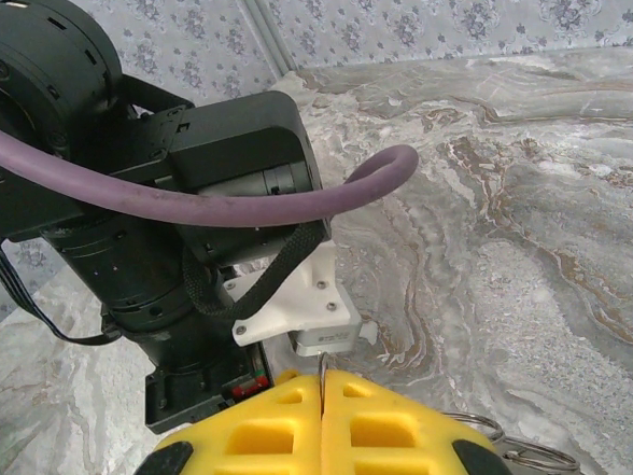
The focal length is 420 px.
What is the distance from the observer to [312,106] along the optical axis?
2.225 ft

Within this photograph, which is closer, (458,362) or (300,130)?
(300,130)

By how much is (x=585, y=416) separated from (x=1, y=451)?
20.03 inches

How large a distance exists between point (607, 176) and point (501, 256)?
0.370ft

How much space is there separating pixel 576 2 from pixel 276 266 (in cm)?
51.4

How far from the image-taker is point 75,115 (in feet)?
0.497

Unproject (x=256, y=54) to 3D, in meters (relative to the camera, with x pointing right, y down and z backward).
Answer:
(-0.122, -0.373, -0.851)

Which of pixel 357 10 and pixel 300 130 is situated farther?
pixel 357 10

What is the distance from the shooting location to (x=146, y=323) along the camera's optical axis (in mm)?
206

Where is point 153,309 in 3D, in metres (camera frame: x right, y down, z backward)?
(-0.079, 0.035, -0.203)

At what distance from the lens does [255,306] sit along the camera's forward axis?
19.0 centimetres

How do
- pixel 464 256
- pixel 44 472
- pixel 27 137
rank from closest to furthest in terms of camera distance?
pixel 27 137 → pixel 464 256 → pixel 44 472

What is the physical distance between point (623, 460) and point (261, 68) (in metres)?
0.846

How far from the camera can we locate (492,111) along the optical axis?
1.521ft

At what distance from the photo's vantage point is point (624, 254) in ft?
0.939

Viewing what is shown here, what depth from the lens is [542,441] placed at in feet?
0.761

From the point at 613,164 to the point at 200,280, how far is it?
34.4 cm

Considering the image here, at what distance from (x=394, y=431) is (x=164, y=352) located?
0.587 feet

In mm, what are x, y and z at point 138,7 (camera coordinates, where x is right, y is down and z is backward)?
(-295, -382, -688)

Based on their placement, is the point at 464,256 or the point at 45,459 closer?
the point at 464,256

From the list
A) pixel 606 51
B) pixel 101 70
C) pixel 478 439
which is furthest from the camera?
pixel 606 51

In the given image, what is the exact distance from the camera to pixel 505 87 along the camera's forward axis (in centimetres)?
48.4

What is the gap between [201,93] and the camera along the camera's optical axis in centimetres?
79.6
